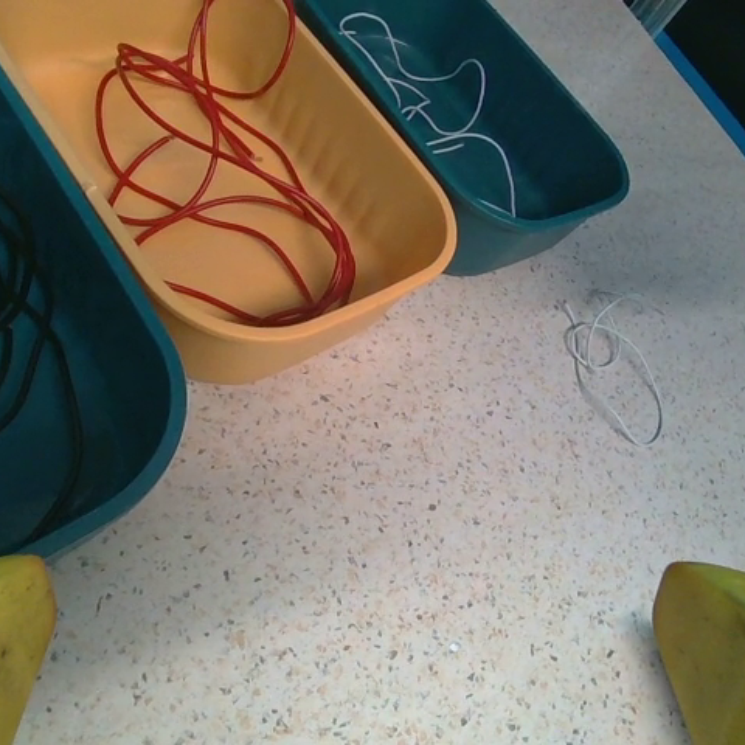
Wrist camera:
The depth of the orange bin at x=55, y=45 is 32.4 cm.
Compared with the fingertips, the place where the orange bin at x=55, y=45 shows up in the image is higher.
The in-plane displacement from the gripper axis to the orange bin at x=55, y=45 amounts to 16.3 cm to the left and 8.3 cm up.
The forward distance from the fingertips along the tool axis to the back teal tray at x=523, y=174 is 39.6 cm.
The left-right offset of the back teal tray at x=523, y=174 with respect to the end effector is 12.4 cm to the right.
